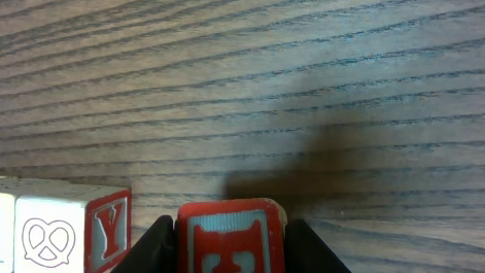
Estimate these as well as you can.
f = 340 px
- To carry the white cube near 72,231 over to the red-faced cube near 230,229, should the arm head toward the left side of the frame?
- No.
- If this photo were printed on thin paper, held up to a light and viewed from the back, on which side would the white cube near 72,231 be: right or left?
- Right.
